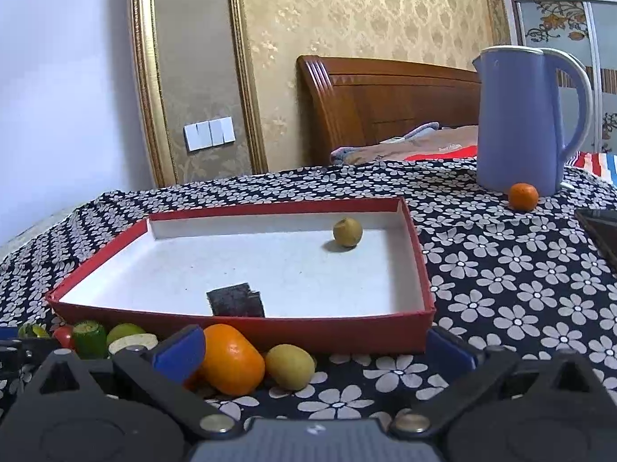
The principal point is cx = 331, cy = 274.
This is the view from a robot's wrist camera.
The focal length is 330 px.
Give me the signed offset of the black phone from the camera along each of the axes x right, y up, z backward, in m.

(0.346, 0.029, -0.291)

how far is the blue jug from the camera along each axis (x right, y up, z backward)? give three numbers in m.

(0.306, 0.153, -0.408)

